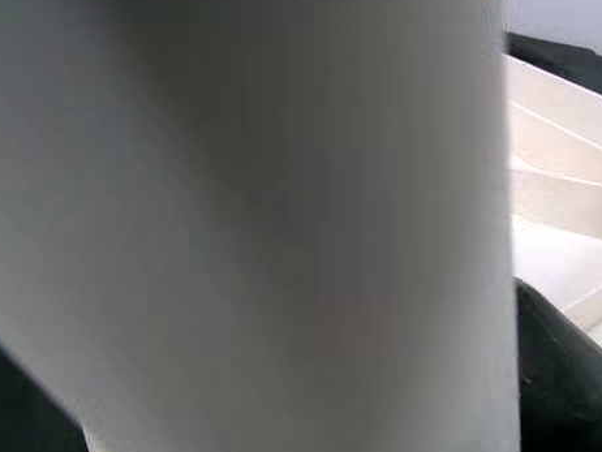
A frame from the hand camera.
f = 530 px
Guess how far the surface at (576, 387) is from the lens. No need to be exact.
64 mm.
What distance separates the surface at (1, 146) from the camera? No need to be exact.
48 mm.
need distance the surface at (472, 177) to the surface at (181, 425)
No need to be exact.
43 mm.
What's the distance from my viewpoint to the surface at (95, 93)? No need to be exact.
45 mm.
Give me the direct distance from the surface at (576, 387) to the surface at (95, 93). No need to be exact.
63 mm.
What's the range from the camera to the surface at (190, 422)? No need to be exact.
61 mm.
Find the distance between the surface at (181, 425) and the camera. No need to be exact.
61 mm.
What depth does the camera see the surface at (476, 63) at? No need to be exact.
50 mm.
